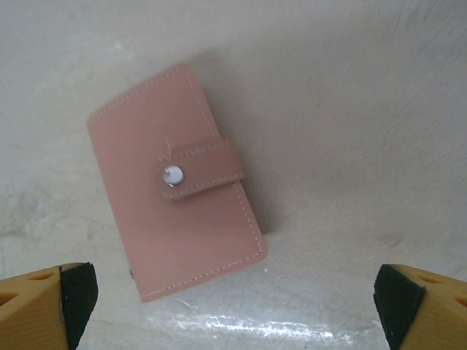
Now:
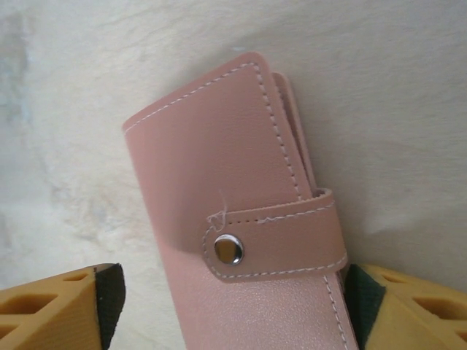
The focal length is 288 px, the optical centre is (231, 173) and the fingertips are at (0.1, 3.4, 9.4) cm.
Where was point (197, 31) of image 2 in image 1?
[132, 59]
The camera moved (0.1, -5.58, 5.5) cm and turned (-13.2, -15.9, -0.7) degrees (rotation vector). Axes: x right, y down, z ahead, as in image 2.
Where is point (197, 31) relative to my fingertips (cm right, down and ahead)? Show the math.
In image 1: (132, 59)
Lens distortion: small
Without the rotation = (132, 59) rotated by (13.2, 15.9, 0.7) degrees = (211, -19)
Shift in y = -19 − 31 = -50 px
Pixels from centre = -19 − 173 = -192 px
Depth = (focal length × move down − pixels from centre × move ahead) ÷ shift = (288 × (-5.58) − (-192) × 5.5) ÷ (-50) = (-1607.04 − (-1056)) ÷ (-50) = -551.04 ÷ (-50) = 11.0 cm
Right of the camera = (x − centre x) × depth ÷ focal length = (197 − 231) × 11.0 ÷ 288 = -1.3 cm
Down from the camera = (y − centre y) × depth ÷ focal length = (31 − 173) × 11.0 ÷ 288 = -5.4 cm
Offset = (right, down, depth) − fingertips = (-1.3, -5.4, 11.0) − (0.1, 3.4, 9.4) = (-1.4, -8.8, 1.6) cm
Is that point where the fingertips would close? no
